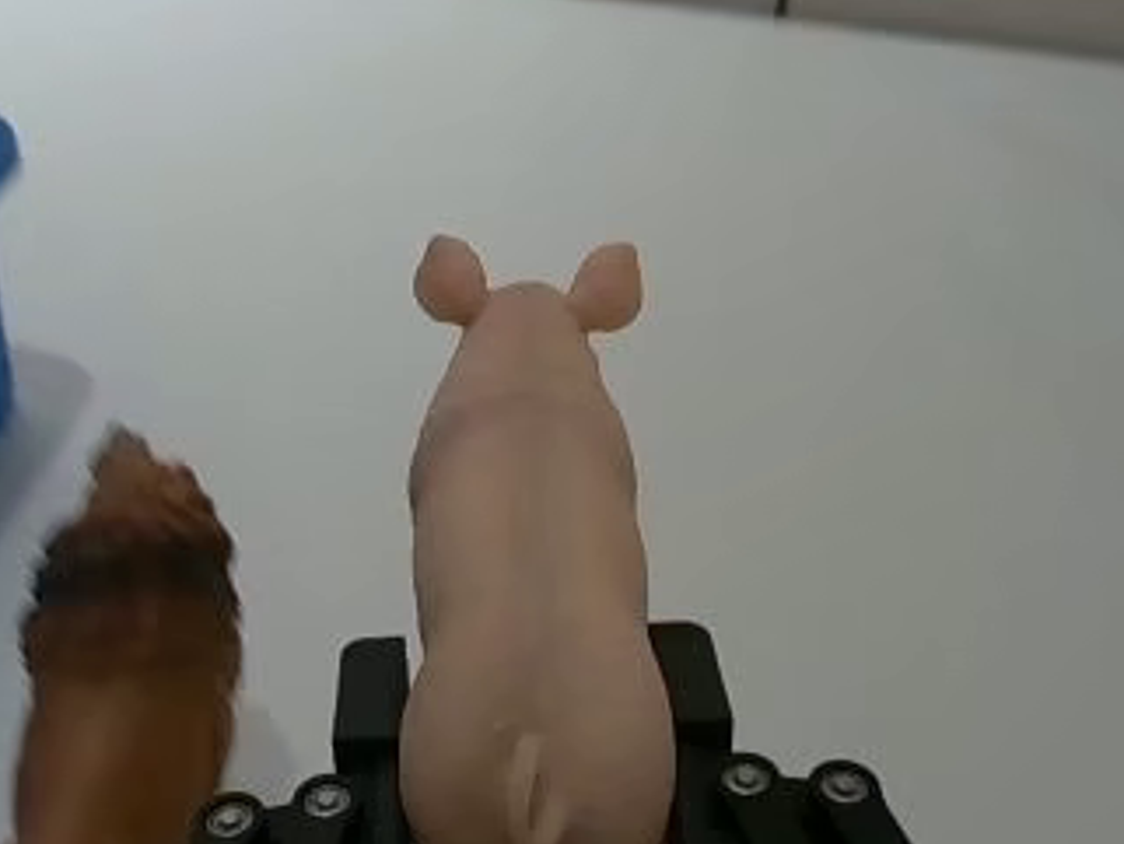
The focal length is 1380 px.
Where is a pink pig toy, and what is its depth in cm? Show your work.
Pixel: (537, 726)
Edges: (419, 594), (646, 601)
Size in the image = sqrt((646 - 419)^2 + (601 - 594)^2) = 227 px
Physical size: about 2.6 cm
Depth = focal length * physical size / size in the image = 1380 * 2.6 / 227 = 15.8 cm
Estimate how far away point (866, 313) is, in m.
0.38
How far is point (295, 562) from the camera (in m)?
0.30
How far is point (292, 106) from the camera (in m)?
0.45
